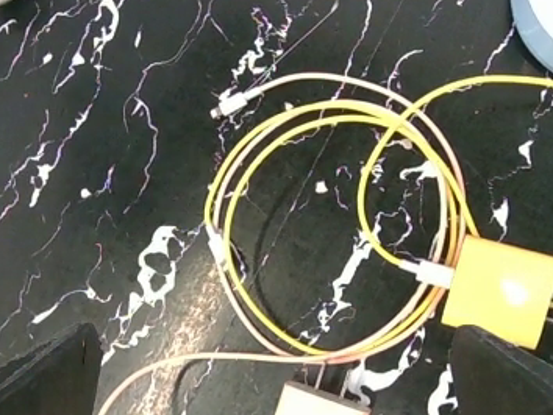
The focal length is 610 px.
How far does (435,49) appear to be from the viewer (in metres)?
0.32

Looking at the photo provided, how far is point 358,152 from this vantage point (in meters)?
0.32

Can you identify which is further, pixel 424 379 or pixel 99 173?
pixel 99 173

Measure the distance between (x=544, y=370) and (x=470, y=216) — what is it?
20.0cm

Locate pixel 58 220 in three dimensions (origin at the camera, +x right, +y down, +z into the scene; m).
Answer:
(-0.126, 0.008, 0.353)

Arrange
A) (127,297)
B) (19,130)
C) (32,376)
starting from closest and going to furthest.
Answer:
(32,376)
(127,297)
(19,130)

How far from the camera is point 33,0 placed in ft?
1.28

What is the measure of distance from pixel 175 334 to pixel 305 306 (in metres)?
0.07

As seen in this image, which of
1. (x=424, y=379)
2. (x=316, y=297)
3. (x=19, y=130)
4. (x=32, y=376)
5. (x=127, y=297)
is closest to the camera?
(x=32, y=376)

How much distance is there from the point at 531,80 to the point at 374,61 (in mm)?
80

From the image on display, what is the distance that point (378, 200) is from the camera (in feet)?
1.03

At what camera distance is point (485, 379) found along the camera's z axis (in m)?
0.12

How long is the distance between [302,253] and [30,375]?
8.56 inches

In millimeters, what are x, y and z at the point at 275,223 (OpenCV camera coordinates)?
(0, 9, 323)

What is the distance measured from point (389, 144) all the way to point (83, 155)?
17.5 centimetres

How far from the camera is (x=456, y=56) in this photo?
0.32 metres

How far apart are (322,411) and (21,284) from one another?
19.2cm

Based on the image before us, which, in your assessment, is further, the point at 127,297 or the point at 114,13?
the point at 114,13

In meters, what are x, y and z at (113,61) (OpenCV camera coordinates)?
(-0.096, -0.085, 0.367)

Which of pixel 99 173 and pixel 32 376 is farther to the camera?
pixel 99 173

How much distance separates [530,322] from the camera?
0.847 ft

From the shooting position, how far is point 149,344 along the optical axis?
0.33 meters

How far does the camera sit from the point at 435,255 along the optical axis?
292mm
